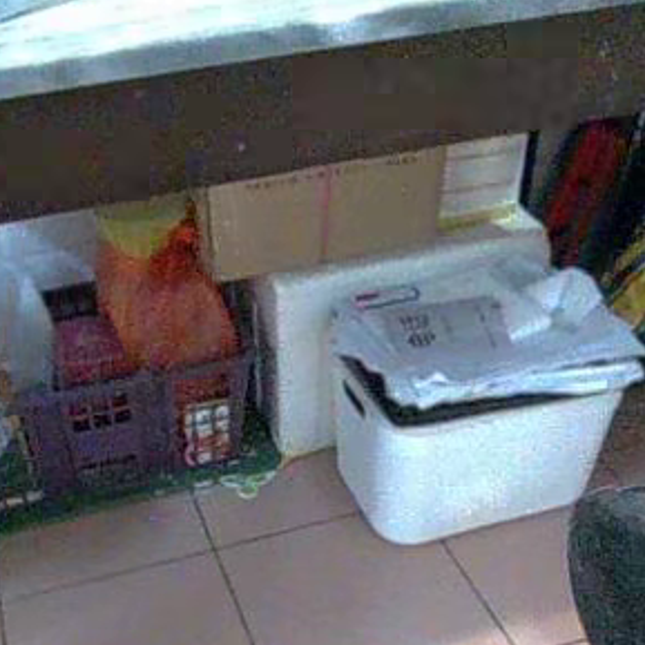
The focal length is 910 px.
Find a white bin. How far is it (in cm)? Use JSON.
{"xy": [427, 483], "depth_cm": 101.0}
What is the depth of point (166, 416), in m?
1.130
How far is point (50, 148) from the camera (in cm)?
48.3
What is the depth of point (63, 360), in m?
1.070
